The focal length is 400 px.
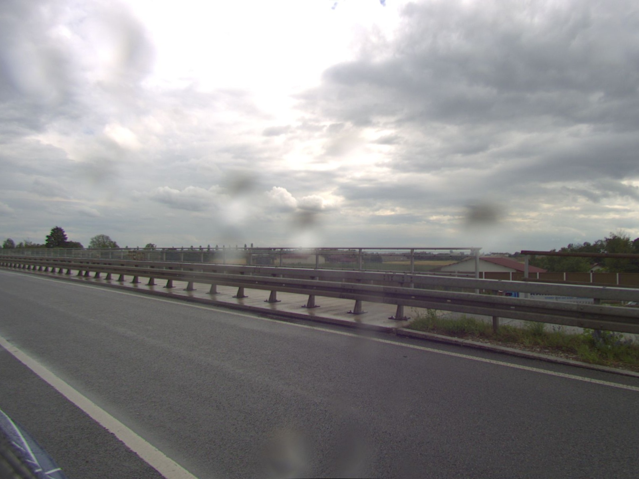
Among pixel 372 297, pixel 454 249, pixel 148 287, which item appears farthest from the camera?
pixel 148 287

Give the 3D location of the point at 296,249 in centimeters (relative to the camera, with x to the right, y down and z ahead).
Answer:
(-79, 33, 1391)

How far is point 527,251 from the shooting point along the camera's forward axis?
8737 mm

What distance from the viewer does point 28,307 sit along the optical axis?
33.4 ft

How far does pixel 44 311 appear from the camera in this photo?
379 inches

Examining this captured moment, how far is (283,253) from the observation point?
47.7 feet

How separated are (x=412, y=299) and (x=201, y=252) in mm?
13297

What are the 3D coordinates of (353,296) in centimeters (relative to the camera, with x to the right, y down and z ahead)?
(66, 107, 765)

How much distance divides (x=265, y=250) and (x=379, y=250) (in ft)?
16.9

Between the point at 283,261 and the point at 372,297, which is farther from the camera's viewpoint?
the point at 283,261

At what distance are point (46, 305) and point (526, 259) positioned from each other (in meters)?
11.7

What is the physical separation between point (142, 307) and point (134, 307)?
0.18 metres

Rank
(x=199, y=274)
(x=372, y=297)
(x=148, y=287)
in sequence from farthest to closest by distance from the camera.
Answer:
(x=148, y=287), (x=199, y=274), (x=372, y=297)

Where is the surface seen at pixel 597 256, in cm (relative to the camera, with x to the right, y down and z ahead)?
(560, 33, 779)

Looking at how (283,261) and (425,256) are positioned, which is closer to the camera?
(425,256)

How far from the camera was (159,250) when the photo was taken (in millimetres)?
21053

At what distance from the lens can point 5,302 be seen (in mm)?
11246

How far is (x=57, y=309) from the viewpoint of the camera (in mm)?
9754

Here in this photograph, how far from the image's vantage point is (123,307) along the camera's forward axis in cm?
1005

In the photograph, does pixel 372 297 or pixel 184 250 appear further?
pixel 184 250

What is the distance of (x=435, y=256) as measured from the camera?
10.3 m

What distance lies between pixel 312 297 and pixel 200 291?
5.31m

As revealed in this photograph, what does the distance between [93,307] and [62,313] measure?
36.6 inches
